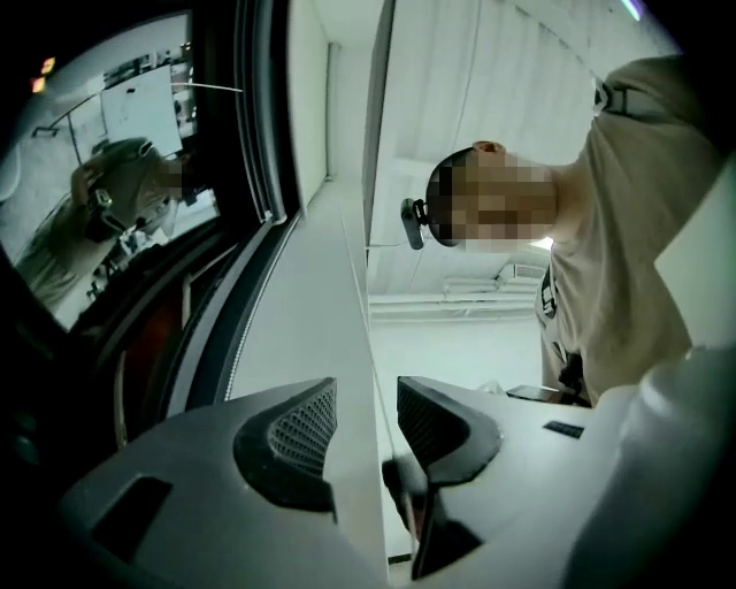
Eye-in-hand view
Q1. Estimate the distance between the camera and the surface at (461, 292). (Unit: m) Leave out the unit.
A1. 2.02

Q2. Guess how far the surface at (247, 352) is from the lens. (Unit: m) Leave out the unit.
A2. 0.26

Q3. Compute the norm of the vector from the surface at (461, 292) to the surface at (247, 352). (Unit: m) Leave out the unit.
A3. 2.24

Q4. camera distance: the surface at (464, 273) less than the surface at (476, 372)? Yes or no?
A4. no

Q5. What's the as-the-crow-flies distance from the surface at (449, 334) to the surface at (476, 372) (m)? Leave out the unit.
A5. 0.58

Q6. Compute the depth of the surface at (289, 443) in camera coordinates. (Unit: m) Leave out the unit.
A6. 0.05

